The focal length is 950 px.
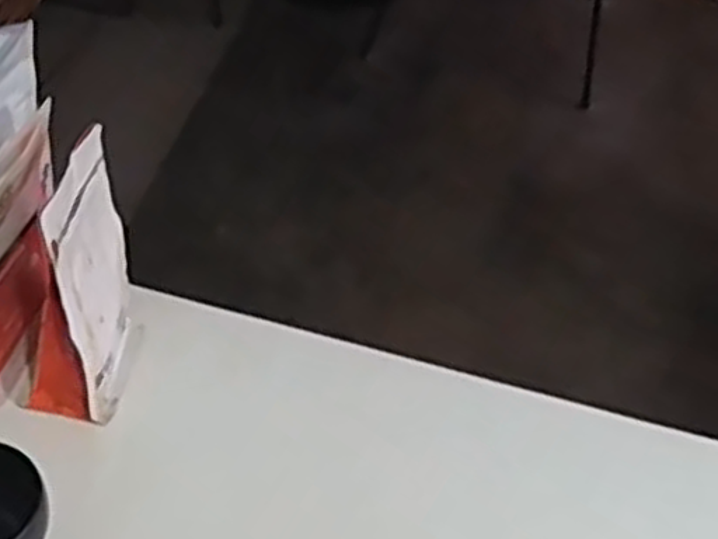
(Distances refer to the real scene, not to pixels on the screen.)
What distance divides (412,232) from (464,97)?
18.76 inches

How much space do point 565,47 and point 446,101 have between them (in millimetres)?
299

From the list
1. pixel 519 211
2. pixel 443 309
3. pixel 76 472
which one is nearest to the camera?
pixel 76 472

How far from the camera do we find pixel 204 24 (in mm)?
2371

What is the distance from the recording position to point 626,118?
7.526 ft

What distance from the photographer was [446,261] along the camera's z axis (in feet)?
6.370

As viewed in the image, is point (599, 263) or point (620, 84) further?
point (620, 84)

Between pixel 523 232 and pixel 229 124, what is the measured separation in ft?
2.243

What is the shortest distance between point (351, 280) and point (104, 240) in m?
1.279

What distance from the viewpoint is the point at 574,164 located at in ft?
7.480

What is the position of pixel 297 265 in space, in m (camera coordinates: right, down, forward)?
(-0.122, -0.007, 1.882)

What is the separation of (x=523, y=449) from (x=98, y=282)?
33.5cm

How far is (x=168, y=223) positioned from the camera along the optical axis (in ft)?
6.081

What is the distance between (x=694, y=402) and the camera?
1.640m

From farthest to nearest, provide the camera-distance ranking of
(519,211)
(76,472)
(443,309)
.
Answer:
(519,211) > (443,309) > (76,472)

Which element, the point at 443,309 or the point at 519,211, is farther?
the point at 519,211

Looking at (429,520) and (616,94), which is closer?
(429,520)

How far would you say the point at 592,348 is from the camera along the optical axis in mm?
1762

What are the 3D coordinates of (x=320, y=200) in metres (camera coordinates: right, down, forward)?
(-0.084, -0.148, 2.038)

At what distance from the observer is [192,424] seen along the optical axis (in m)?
0.706

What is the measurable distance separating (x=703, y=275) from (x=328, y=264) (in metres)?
0.852

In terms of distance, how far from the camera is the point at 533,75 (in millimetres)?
2304

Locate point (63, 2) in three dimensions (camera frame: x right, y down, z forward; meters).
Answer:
(-0.671, -0.609, 2.100)
